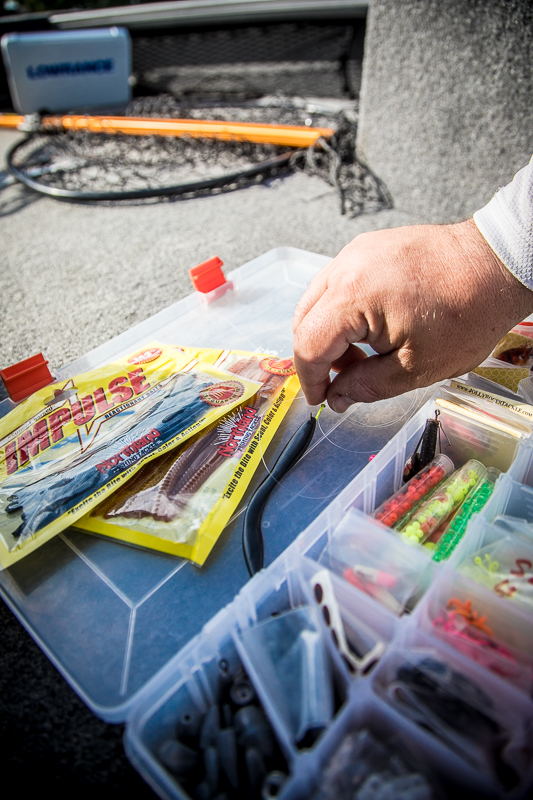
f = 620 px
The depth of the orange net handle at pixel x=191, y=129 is eight hundred sixty-two millimetres.
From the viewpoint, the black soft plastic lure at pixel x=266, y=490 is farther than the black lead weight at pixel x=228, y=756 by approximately one hundred eighteen millimetres.
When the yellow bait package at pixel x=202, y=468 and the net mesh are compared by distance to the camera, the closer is the yellow bait package.
